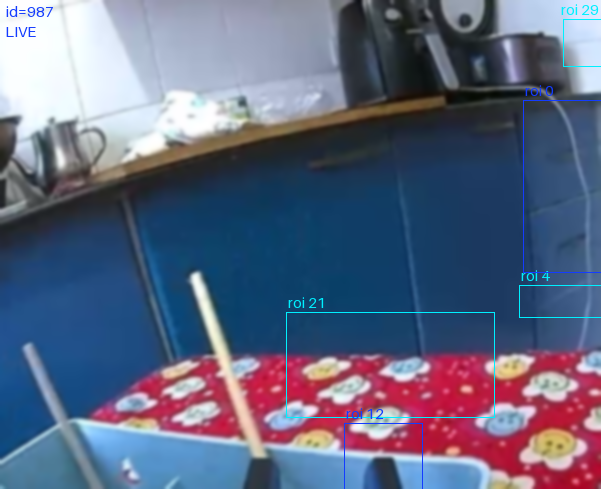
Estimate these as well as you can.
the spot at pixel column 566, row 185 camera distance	48.6 inches
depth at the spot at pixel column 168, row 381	19.6 inches
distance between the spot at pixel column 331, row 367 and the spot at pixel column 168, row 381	6.4 inches
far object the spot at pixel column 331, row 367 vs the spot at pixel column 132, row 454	the spot at pixel column 331, row 367
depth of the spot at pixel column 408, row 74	46.2 inches
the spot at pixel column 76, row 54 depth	44.1 inches
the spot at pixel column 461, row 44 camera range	52.2 inches
